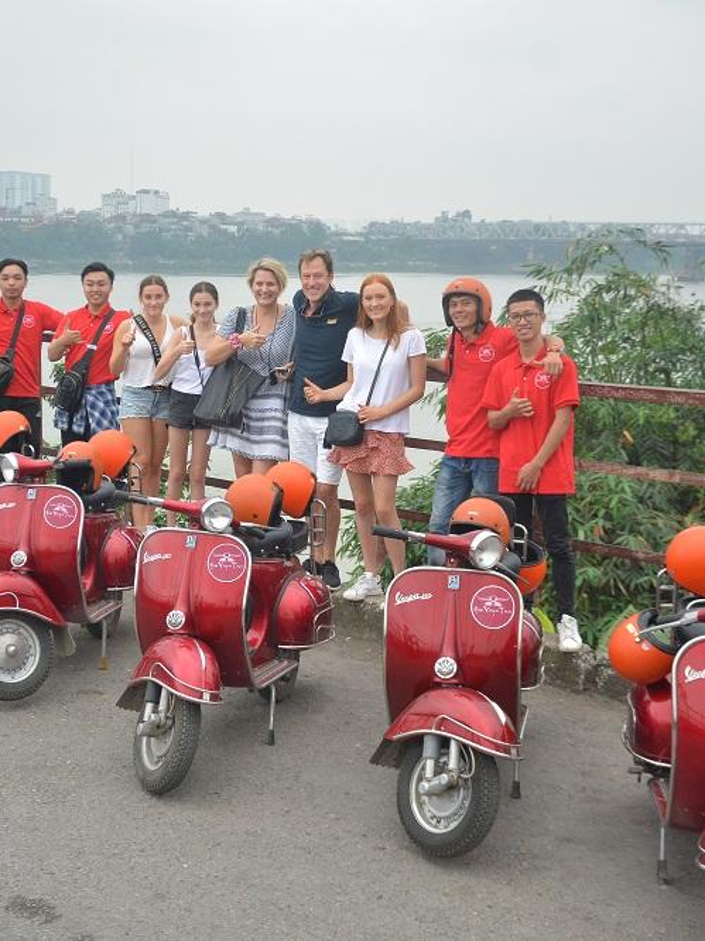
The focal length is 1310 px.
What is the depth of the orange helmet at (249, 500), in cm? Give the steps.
Endpoints: (224, 497), (282, 497)
True size ≈ 22.7 cm
Size in the image = 282 - 224 = 58 px
Distance from the camera = focal length * true size / size in the image = 1310 * 22.7 / 58 = 512.7 cm
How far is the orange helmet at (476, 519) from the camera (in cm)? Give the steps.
Endpoints: (449, 523), (513, 523)
True size ≈ 22.3 cm
Size in the image = 513 - 449 = 64 px
Distance from the camera = focal length * true size / size in the image = 1310 * 22.3 / 64 = 456.5 cm
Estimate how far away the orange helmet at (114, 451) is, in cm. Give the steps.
Endpoints: (113, 429), (113, 479)
True size ≈ 23.5 cm
Size in the image = 479 - 429 = 50 px
Distance from the camera = focal length * true size / size in the image = 1310 * 23.5 / 50 = 615.7 cm
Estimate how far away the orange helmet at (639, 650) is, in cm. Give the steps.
Endpoints: (614, 625), (657, 682)
True size ≈ 22.7 cm
Size in the image = sqrt((657 - 614)^2 + (682 - 625)^2) = 71 px
Distance from the camera = focal length * true size / size in the image = 1310 * 22.7 / 71 = 418.8 cm
